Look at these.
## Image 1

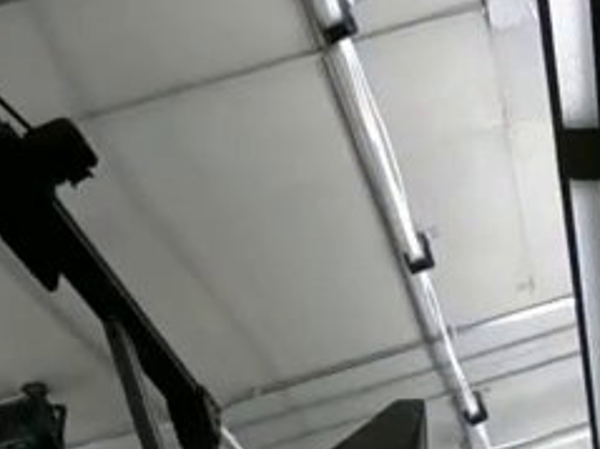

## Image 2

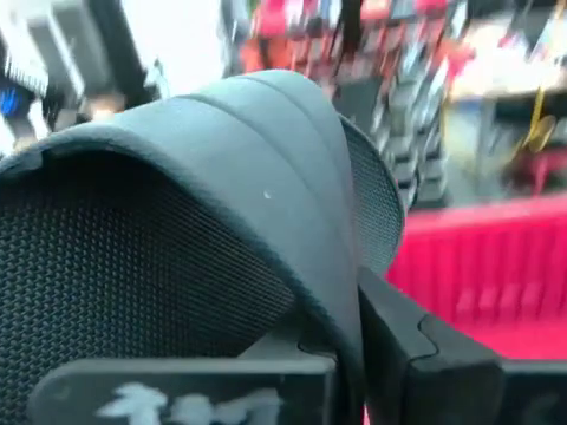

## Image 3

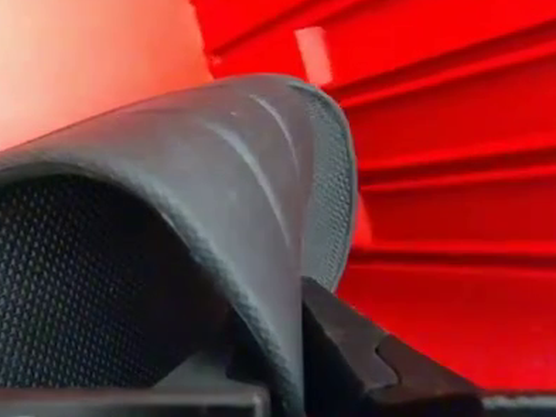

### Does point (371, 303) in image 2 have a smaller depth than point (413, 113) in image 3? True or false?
True

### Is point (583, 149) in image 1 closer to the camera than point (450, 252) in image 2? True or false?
False

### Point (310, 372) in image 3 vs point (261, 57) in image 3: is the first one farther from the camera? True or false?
False

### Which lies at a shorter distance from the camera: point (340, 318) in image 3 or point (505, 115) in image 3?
Point (340, 318) in image 3

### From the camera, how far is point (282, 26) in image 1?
2.15 m

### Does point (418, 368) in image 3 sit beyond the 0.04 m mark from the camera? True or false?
True

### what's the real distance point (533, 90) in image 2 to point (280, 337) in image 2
2.38 m

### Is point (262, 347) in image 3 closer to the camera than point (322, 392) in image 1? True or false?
True

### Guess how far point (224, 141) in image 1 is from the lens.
2.39 m

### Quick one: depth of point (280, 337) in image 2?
0.06 m

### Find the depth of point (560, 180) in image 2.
2.19 m

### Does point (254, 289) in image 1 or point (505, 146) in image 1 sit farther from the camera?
Point (254, 289) in image 1

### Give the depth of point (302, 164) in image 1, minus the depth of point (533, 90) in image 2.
0.52 m

